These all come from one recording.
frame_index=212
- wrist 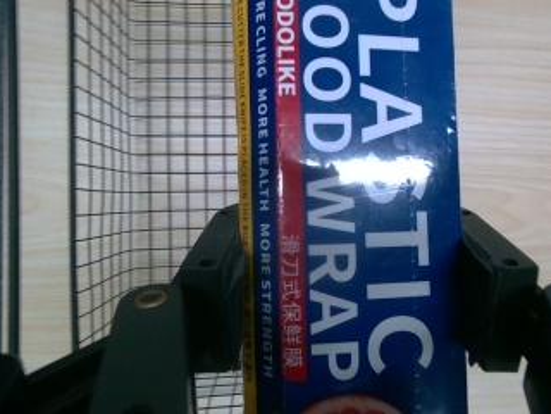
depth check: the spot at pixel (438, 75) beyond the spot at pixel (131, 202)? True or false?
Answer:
False
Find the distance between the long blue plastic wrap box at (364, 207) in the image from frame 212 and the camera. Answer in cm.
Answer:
Around 7.2 cm
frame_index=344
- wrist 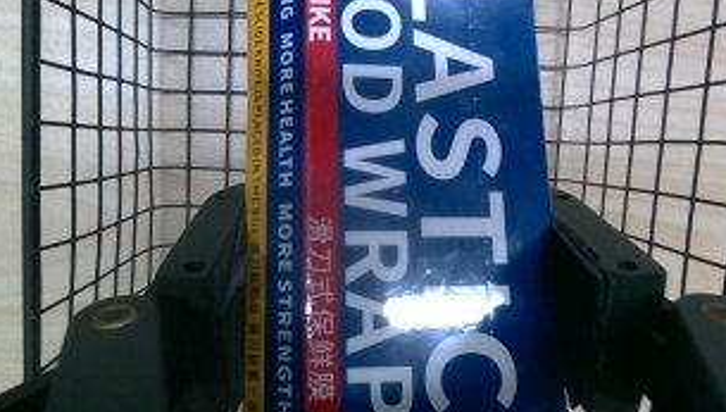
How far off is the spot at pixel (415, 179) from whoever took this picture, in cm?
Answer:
Around 7.2 cm
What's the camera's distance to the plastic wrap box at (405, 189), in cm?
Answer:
Around 7.2 cm
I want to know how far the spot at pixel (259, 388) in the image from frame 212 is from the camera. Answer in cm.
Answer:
Around 7.3 cm
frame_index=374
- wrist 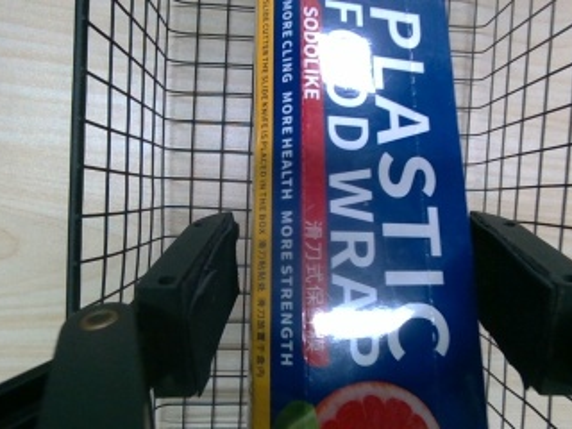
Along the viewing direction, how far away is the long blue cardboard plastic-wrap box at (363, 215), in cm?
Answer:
Around 7.3 cm
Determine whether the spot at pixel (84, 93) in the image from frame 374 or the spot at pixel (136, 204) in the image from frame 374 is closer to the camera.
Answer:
The spot at pixel (84, 93) in the image from frame 374
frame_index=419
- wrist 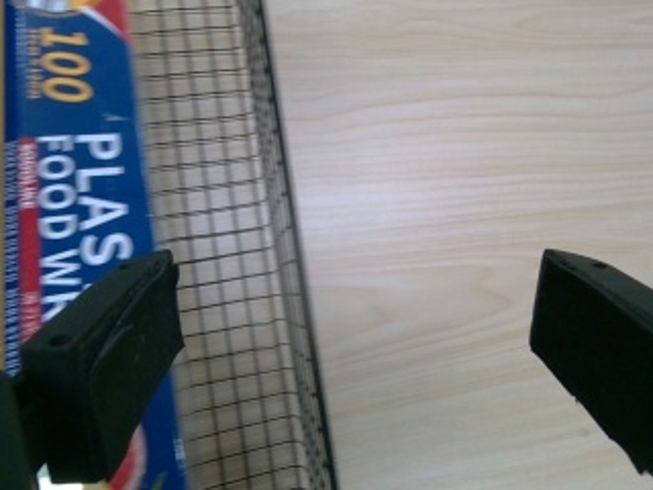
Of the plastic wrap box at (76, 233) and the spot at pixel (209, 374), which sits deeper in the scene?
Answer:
The spot at pixel (209, 374)
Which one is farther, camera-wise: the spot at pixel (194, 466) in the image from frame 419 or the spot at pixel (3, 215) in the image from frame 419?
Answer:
The spot at pixel (194, 466) in the image from frame 419
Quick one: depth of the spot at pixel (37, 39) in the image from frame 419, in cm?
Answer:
Around 14.9 cm
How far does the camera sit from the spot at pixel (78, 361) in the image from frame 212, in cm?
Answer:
Around 6.4 cm
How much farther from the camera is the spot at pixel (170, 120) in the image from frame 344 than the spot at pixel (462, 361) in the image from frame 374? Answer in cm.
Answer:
10.0 cm
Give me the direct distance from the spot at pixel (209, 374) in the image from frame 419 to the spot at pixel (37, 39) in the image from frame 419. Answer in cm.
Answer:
Around 16.7 cm
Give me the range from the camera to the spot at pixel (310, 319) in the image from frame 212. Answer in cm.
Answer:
Around 7.0 cm
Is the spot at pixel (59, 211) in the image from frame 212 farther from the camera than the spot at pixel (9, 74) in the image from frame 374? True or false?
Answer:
True
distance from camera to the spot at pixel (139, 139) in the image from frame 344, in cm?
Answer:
Around 16.8 cm
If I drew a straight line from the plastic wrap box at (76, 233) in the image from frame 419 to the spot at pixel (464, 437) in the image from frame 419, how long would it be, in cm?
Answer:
Around 23.5 cm
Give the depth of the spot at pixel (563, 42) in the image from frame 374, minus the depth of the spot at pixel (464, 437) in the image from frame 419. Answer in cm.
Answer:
-8.0 cm
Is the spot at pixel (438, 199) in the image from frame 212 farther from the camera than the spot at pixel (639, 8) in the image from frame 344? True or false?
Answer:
False
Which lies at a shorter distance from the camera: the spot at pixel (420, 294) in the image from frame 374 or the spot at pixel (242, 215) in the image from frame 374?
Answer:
The spot at pixel (420, 294) in the image from frame 374
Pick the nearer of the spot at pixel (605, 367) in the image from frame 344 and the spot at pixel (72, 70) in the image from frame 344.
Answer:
The spot at pixel (605, 367) in the image from frame 344
